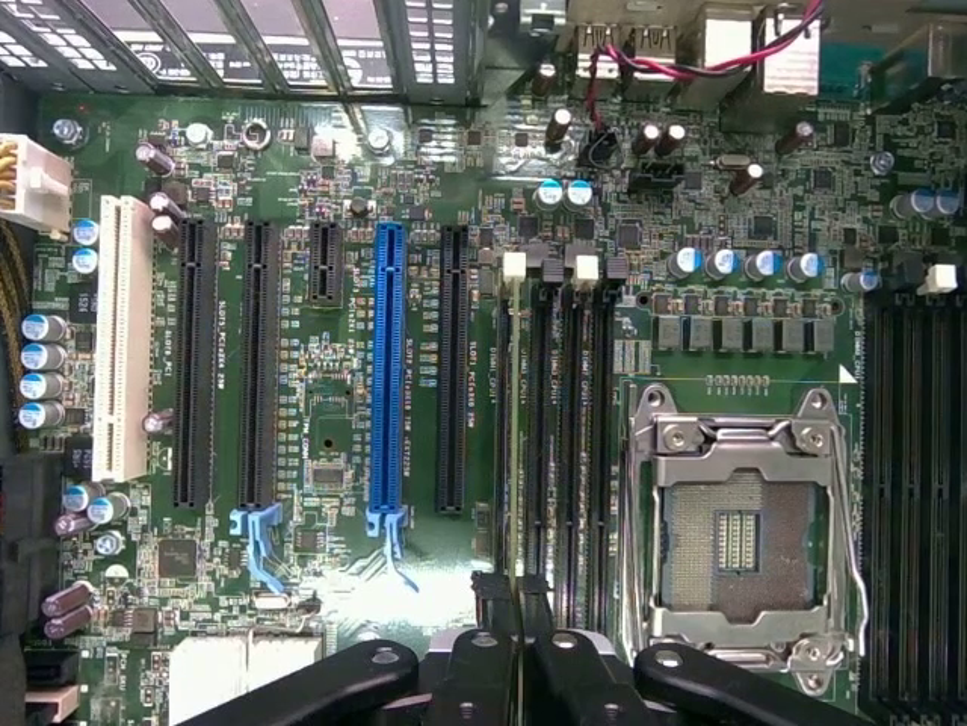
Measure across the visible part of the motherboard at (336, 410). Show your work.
True size ~ 27.0 cm
Endpoints: (40, 410), (866, 410)
Size in the image = 866 - 40 = 826 px
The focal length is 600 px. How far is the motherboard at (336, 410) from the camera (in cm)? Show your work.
Depth = focal length * true size / size in the image = 600 * 27.0 / 826 = 19.6 cm
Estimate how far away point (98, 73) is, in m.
0.181
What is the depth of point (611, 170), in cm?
20.0
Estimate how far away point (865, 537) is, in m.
0.200
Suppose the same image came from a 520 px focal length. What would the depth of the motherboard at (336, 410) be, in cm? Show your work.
Depth = focal length * true size / size in the image = 520 * 27.0 / 826 = 17.0 cm
